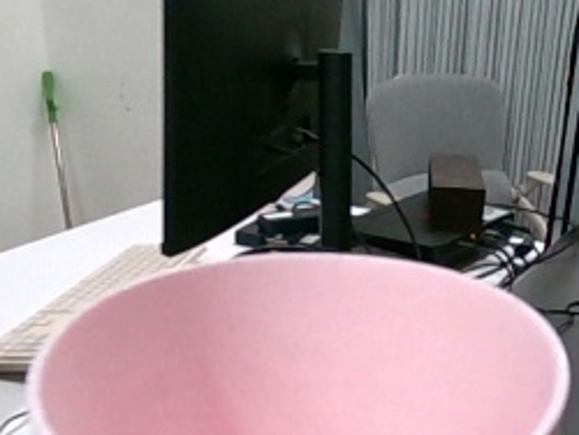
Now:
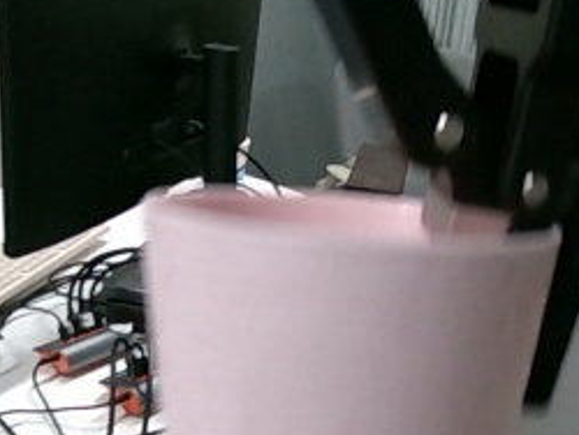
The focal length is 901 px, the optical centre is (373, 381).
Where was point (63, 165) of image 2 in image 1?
[210, 166]
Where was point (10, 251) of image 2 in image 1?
[166, 250]
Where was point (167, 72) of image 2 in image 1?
[283, 81]
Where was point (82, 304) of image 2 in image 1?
hidden
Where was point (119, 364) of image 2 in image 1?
hidden
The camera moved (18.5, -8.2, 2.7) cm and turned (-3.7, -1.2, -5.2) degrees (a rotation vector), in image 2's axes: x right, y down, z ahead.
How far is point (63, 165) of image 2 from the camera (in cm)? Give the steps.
Same point in image 1: (210, 166)
Lens distortion: small
Corrected for the turn = (210, 166) rotated by (3.7, 1.2, 5.2) degrees = (250, 91)
Shift in x = 250 − 63 = 187 px
Pixels from centre = 250 − 373 = -123 px
Depth = (focal length × move right − pixels from centre × move ahead) ÷ shift = (901 × 18.5 − (-123) × 2.7) ÷ 187 = (16668.5 − (-332.1)) ÷ 187 = 17000.6 ÷ 187 = 90.9 cm
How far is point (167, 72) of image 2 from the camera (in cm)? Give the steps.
Same point in image 1: (283, 81)
Lens distortion: small
Corrected for the turn = (283, 81) rotated by (3.7, 1.2, 5.2) degrees = (331, 9)
Shift in x = 331 − 167 = 164 px
Pixels from centre = 331 − 373 = -42 px
Depth = (focal length × move right − pixels from centre × move ahead) ÷ shift = (901 × 18.5 − (-42) × 2.7) ÷ 164 = (16668.5 − (-113.4)) ÷ 164 = 16781.9 ÷ 164 = 102.3 cm
